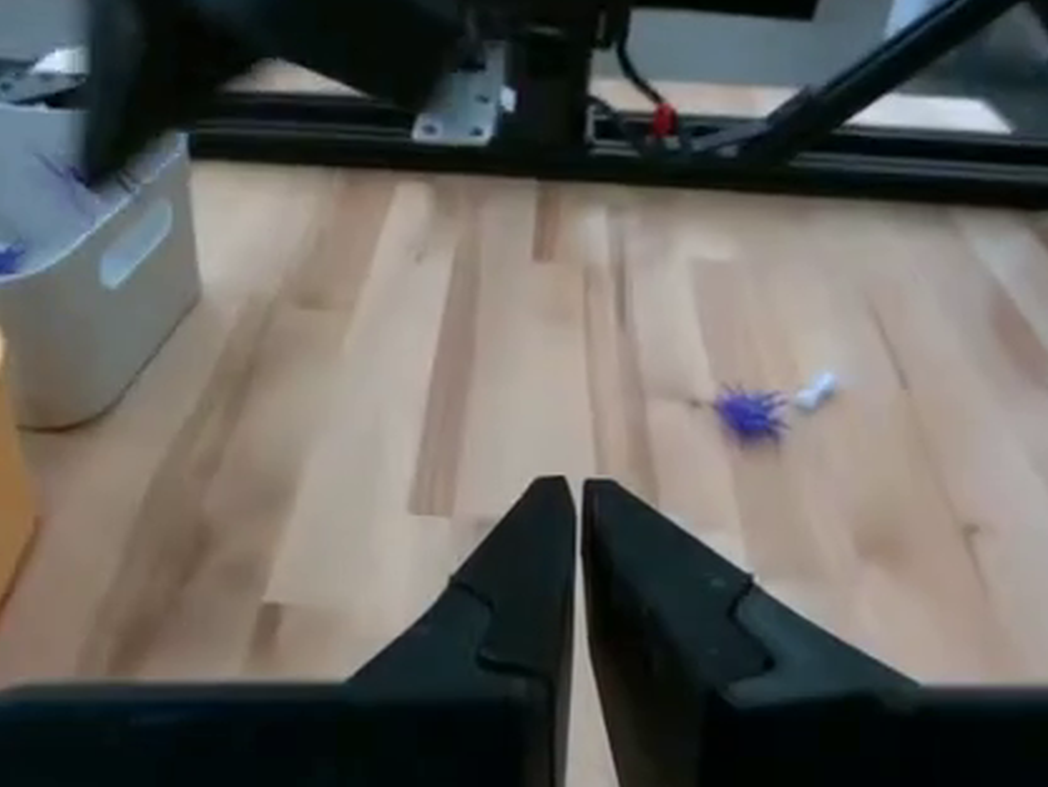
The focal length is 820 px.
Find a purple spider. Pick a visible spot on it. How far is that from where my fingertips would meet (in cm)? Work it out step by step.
Where the fingertips would meet: at (580, 514), depth ≈ 11.0 cm
Purple spider: at (752, 411), depth ≈ 36.0 cm
Forward = object depth − fingertip depth = 36.0 − 11.0 = 25.0 cm
Right of the fingertips ≈ 10.0 cm
Down from the fingertips ≈ -0.2 cm
Straight-line distance = √(forward² + right² + down²) = √(25.0² + 10.0² + (-0.2)²) = 26.9 cm
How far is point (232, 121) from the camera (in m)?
0.536
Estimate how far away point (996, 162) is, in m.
0.535
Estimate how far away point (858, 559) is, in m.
0.307
